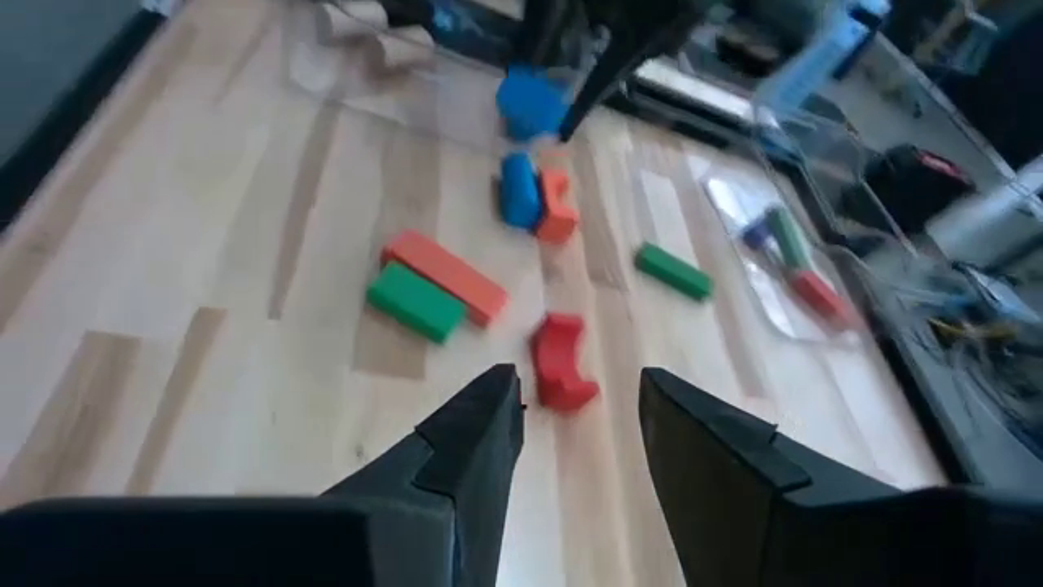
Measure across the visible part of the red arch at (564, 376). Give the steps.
True span ≈ 6.6 cm
Edges: (549, 314), (573, 411)
Apparent span = sqrt((573 - 549)^2 + (411 - 314)^2) = 100 px
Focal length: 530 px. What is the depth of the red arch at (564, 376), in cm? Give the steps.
Distance from the camera = focal length * true span / apparent span = 530 * 6.6 / 100 = 35.0 cm
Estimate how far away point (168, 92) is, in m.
0.379
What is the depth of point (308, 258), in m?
0.345
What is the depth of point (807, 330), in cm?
53.0
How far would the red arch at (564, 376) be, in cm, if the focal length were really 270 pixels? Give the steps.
Distance from the camera = focal length * true span / apparent span = 270 * 6.6 / 100 = 17.8 cm
